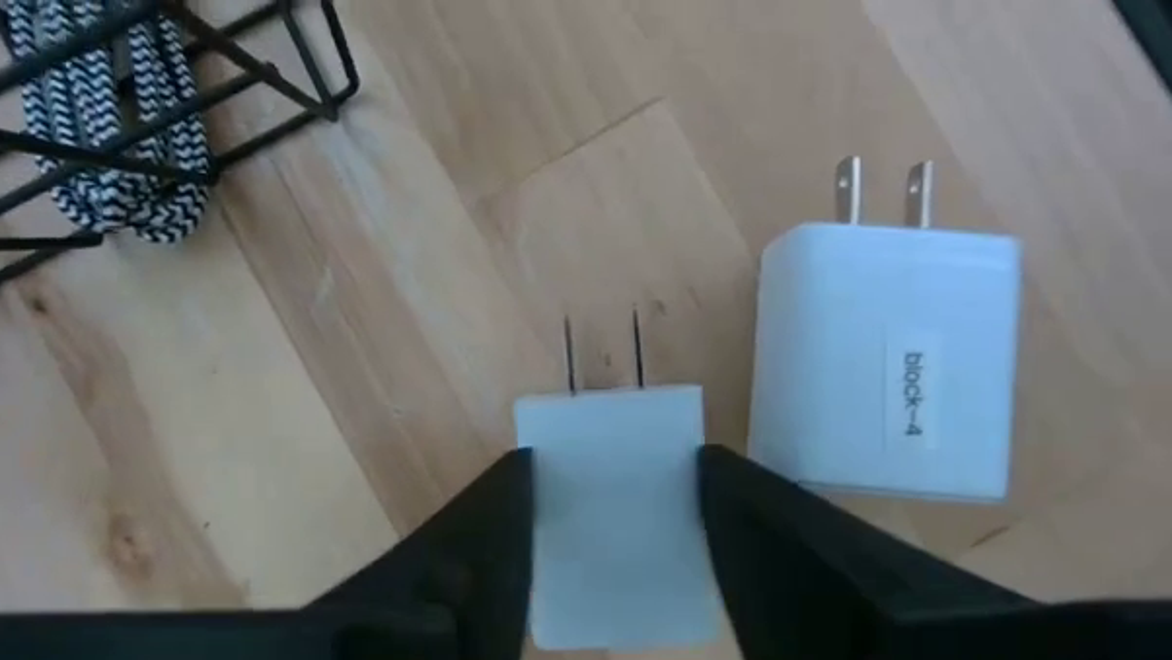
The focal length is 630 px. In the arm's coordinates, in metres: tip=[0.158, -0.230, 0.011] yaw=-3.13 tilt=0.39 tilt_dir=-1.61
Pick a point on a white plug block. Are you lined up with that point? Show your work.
White plug block: pixel (616, 511)
Going straight down, the gripper lands at: (612, 466)
Error right in the picture: about 0.000 m
Error up in the picture: about -0.007 m
Picture right, in the arm's axes = (cos(yaw), sin(yaw)) = (cos(-3.13), sin(-3.13)) = (-1.000, -0.012)
Picture up, in the arm's axes = (-sin(yaw), cos(yaw)) = (0.012, -1.000)
Move = error right * picture right + error up * picture up = 0.000 * (-1.000, -0.012) + (-0.007) * (0.012, -1.000) = (0.000, 0.007) m
Target = tip + move = (0.158, -0.230) + (0.000, 0.007) = (0.158, -0.223) m
Length of the move = sqrt(0.000^2 + 0.007^2) = 0.007 m
Lined up (within 0.02 m)? 0.007 < 0.02, so yes
